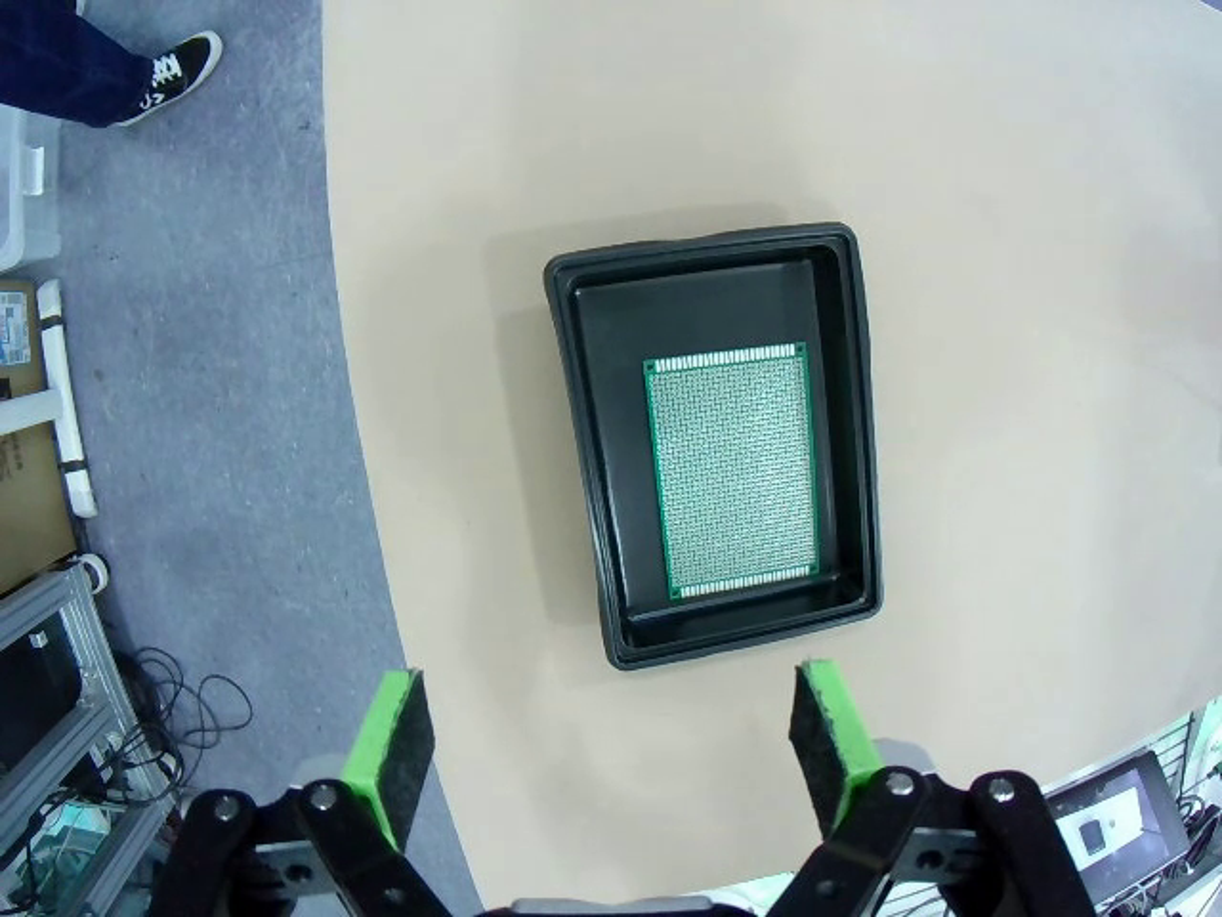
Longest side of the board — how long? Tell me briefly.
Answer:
Physically, the board is about 117 mm in length.
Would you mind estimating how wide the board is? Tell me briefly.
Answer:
From the image, the width of the board is estimated at 77 mm.
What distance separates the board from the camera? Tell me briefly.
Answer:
Along the camera's viewing axis, the board is 327 mm out.
